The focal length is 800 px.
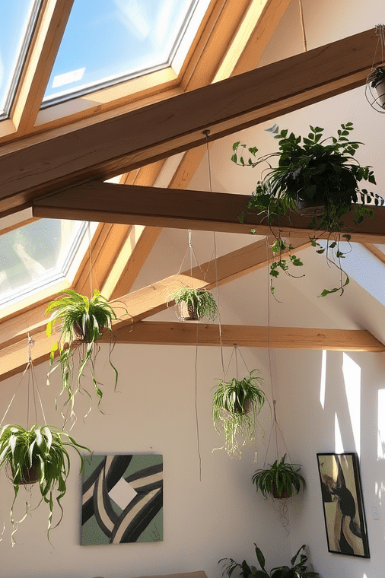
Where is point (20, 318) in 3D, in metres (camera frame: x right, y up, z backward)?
(-1.23, -0.21, -5.76)

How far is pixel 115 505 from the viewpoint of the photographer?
268 inches

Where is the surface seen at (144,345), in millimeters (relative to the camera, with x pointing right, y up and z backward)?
(-426, -507, -7193)

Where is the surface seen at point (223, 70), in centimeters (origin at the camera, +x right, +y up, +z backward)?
(16, 115, -422)

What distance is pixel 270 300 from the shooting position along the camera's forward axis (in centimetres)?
684

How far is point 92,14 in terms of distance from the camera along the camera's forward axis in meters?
3.63

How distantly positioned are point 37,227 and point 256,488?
347 cm

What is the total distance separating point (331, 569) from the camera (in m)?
6.68

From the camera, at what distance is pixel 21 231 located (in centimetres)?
507

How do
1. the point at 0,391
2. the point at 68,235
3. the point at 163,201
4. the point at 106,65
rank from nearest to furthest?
the point at 163,201 → the point at 106,65 → the point at 68,235 → the point at 0,391

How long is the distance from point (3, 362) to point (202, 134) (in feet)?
9.99

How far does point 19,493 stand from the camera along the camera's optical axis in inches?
258

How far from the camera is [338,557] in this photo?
21.6ft

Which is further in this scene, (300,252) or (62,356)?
(300,252)

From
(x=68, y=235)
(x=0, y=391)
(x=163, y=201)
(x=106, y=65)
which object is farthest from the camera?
(x=0, y=391)

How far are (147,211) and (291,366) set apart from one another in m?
4.64

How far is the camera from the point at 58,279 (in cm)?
591

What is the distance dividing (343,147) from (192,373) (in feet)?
15.1

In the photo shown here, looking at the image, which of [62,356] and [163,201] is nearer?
[163,201]

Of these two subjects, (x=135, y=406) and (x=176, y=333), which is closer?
(x=176, y=333)

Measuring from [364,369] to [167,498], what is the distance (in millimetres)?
2052

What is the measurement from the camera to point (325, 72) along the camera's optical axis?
9.77ft

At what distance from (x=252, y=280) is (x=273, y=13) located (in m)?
3.06
